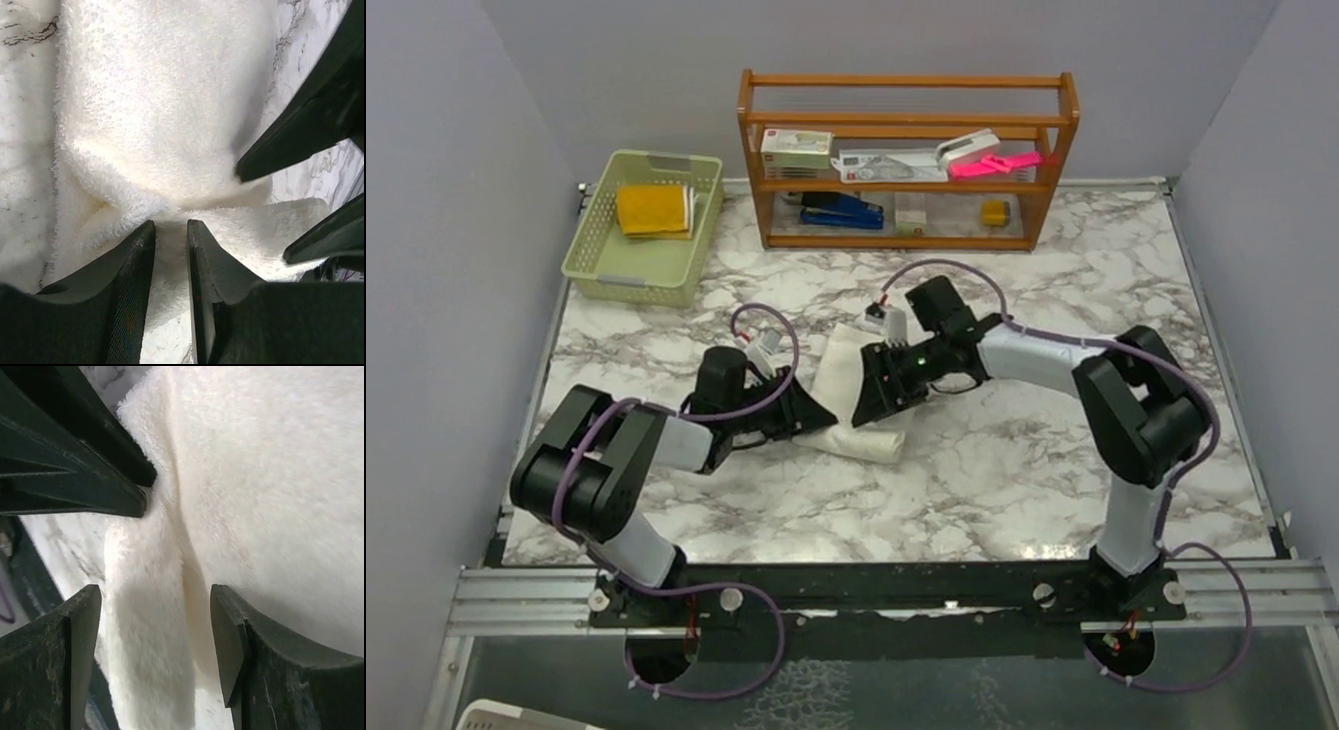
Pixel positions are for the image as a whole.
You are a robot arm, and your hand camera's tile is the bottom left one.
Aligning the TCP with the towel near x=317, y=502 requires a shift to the right.
